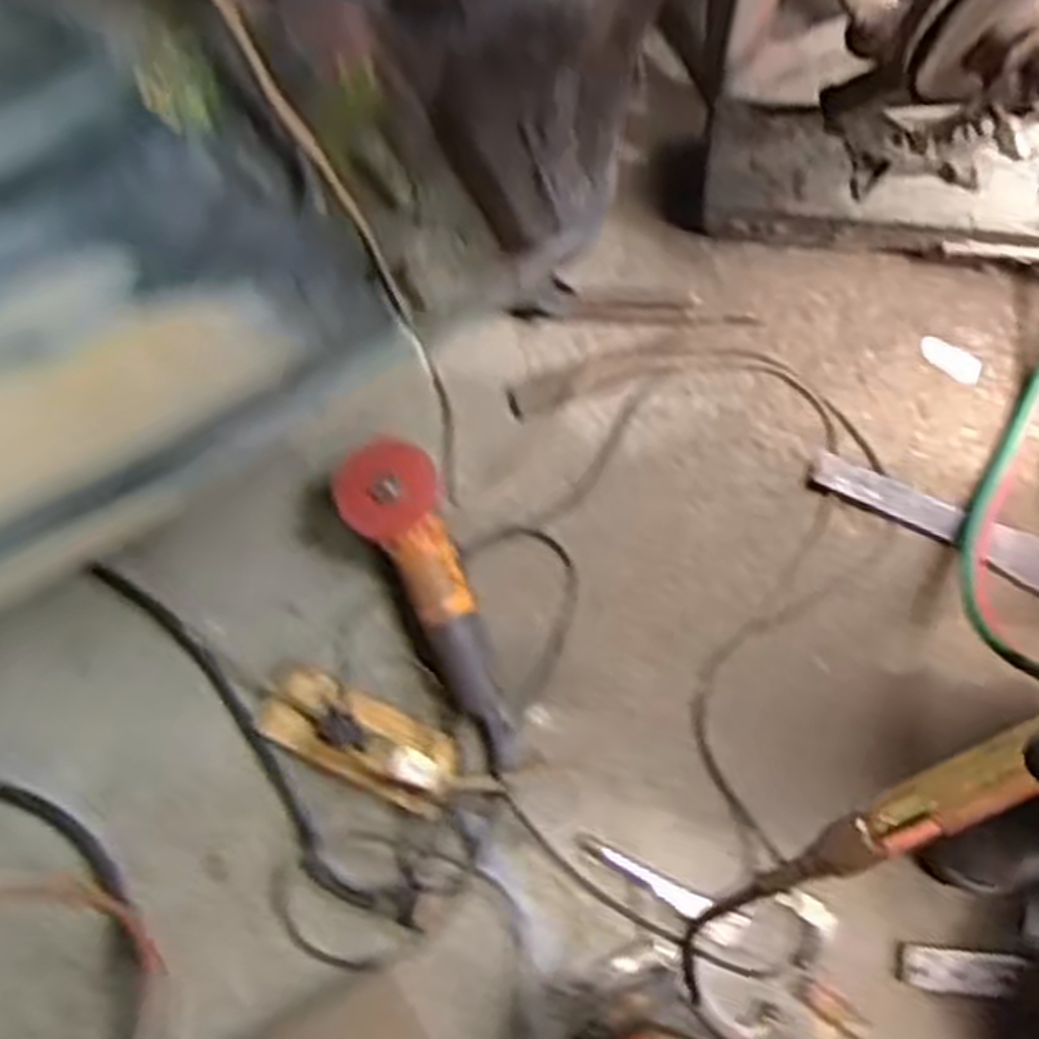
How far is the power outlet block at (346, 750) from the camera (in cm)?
116.8
